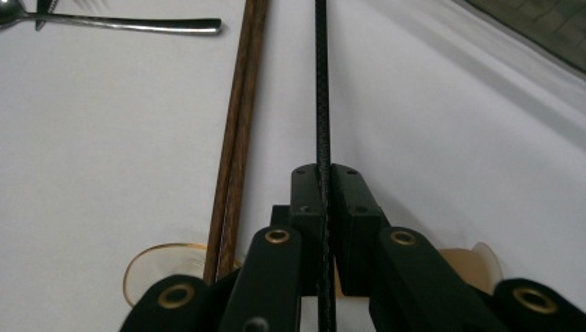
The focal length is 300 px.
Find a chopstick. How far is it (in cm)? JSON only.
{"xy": [219, 266], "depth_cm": 11.6}
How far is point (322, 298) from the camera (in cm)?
8.2
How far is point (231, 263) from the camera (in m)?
0.115
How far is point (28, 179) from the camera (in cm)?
14.7
